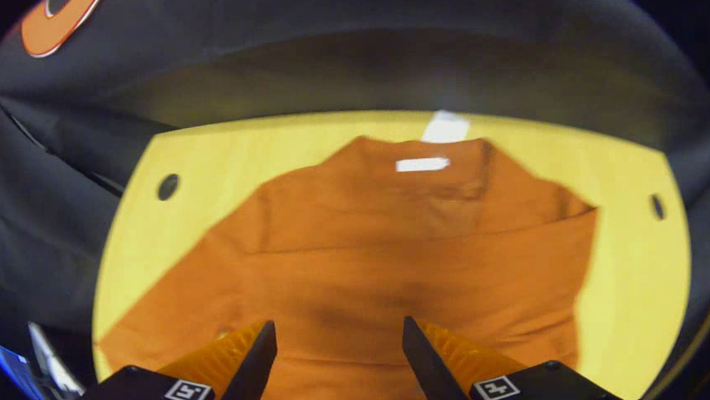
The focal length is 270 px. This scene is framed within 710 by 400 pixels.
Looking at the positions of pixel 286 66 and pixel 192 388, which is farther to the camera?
pixel 286 66

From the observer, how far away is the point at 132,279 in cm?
30.2

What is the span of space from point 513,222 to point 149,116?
0.580 metres

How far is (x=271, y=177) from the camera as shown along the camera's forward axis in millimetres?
334

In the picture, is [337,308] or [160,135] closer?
[337,308]

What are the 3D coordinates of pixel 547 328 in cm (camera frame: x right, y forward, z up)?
(19.6, 18.4, -13.9)

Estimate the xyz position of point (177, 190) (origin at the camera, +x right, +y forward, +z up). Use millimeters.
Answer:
(-288, 367, 21)

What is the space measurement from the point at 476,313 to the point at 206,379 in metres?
0.226

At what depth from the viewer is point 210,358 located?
86 mm

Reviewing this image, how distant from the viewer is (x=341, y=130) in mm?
367

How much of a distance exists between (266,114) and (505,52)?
34.7cm

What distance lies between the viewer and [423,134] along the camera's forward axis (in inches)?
13.72

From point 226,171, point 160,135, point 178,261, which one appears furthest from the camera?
point 160,135

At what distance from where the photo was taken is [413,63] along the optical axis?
24.8cm

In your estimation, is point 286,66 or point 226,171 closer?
point 286,66

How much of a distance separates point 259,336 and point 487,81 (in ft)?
1.153

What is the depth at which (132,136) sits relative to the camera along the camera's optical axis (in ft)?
1.349

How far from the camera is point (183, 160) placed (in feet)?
1.302

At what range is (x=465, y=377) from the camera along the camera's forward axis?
3.00 inches

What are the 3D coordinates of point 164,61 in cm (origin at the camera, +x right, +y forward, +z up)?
(-21.0, 20.4, 18.3)

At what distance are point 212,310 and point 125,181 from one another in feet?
1.862

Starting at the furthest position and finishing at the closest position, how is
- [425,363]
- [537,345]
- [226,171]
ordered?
1. [226,171]
2. [537,345]
3. [425,363]

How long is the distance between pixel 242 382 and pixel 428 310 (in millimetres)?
185
